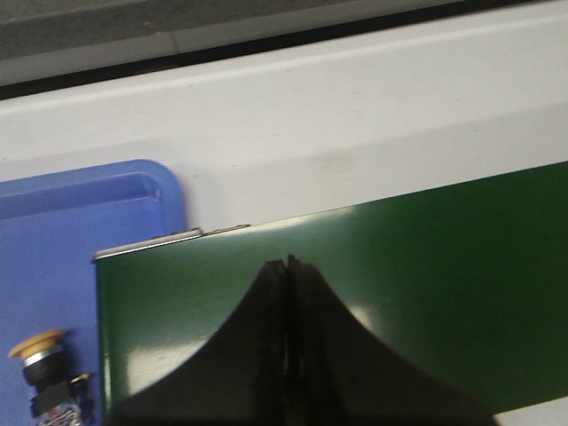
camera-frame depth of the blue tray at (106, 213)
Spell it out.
Thirty-six centimetres
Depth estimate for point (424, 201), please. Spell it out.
Thirty centimetres
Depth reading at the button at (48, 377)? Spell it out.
Thirty-one centimetres
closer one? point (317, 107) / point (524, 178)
Point (524, 178)
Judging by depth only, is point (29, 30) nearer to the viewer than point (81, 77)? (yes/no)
Yes
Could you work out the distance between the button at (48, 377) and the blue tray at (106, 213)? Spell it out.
Thirteen centimetres
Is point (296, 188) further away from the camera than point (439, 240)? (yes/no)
Yes
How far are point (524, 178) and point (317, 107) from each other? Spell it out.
Seventeen centimetres
